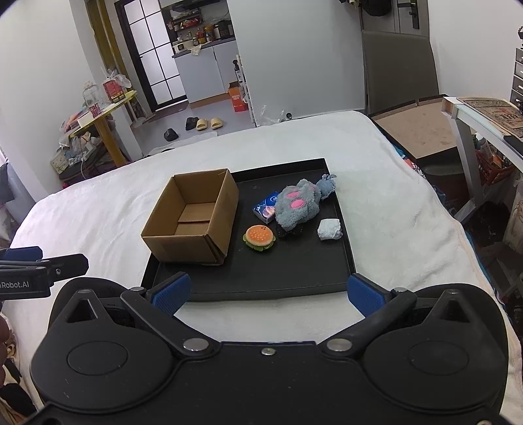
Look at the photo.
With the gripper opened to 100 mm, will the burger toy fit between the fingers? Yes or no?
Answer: yes
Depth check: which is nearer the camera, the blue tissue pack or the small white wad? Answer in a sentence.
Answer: Of the small white wad and the blue tissue pack, the one nearer the lens is the small white wad.
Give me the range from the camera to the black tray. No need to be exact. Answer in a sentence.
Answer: The distance from the camera to the black tray is 446 mm.
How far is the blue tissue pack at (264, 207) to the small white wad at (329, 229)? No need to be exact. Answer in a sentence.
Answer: The Euclidean distance from the blue tissue pack to the small white wad measures 159 mm.
